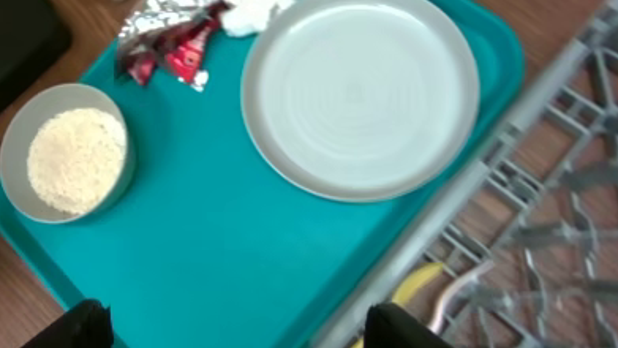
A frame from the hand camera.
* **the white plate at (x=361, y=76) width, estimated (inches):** 7.2
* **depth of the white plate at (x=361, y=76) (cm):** 43.2
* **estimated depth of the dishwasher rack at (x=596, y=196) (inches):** 14.3
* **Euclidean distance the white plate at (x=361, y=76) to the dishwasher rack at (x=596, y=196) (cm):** 19.2
